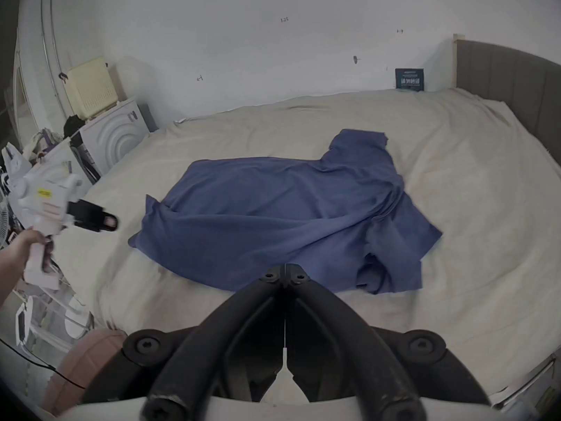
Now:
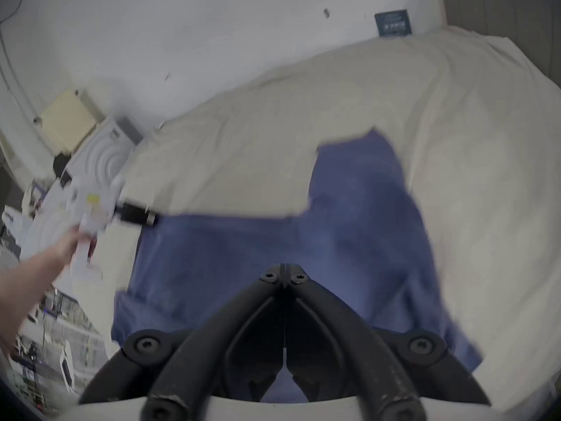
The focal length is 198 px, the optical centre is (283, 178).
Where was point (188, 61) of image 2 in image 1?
[223, 70]
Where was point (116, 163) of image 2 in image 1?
[126, 144]
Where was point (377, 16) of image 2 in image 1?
[397, 70]
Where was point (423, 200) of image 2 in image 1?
[417, 205]
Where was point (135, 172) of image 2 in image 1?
[150, 155]
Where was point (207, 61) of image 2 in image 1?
[241, 74]
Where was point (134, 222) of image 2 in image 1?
moved
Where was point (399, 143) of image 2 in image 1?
[402, 167]
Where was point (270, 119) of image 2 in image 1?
[298, 136]
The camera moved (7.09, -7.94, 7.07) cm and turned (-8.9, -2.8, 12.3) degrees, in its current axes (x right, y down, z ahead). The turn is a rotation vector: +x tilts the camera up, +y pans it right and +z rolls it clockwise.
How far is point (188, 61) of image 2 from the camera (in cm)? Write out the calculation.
In image 1: (223, 70)
Lens distortion: too large to triangulate
Estimated depth ≈ 93.4 cm
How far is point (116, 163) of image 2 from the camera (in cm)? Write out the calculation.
In image 1: (126, 144)
Lens distortion: too large to triangulate
Estimated depth ≈ 110.5 cm
